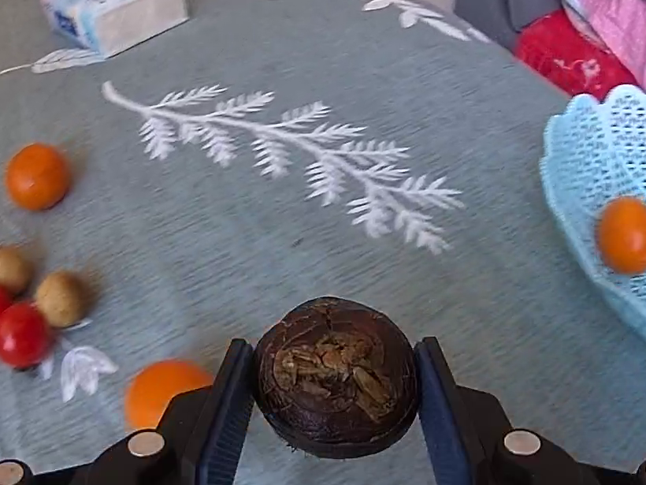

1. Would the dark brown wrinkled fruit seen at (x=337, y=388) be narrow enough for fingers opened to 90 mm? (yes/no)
yes
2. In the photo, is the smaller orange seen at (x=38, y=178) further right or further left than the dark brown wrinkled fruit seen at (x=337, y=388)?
left
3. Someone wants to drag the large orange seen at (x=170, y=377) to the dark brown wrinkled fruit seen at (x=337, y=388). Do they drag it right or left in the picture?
right
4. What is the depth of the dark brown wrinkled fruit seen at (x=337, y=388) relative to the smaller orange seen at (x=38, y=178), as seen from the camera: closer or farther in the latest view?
closer
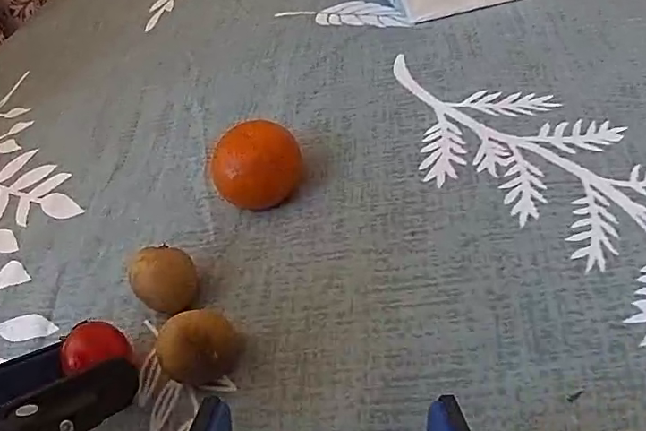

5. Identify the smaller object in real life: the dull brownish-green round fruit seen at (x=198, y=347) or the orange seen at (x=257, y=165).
dull brownish-green round fruit
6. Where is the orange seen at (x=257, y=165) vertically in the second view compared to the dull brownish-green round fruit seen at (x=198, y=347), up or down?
up
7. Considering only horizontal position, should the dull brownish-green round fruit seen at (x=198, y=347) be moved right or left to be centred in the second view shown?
right
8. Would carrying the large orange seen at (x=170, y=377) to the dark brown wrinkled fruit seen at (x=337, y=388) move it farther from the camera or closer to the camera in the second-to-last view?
closer
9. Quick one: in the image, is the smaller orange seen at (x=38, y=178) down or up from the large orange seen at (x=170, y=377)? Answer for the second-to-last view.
up
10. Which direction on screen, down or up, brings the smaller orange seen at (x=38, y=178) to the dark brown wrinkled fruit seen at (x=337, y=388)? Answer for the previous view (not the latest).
down
